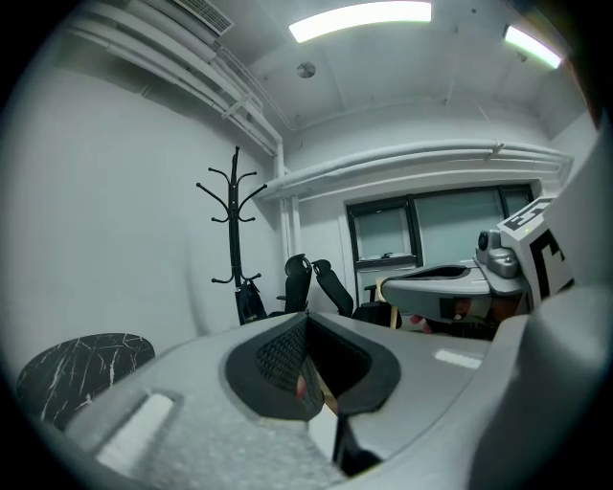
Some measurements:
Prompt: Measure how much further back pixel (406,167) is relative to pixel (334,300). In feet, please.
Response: 1.0ft

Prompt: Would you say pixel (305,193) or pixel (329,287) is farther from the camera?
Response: Pixel (305,193)

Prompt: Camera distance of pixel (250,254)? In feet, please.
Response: 6.0ft

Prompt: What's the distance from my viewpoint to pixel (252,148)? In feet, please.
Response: 6.7ft

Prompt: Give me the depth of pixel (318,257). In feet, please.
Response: 6.7ft

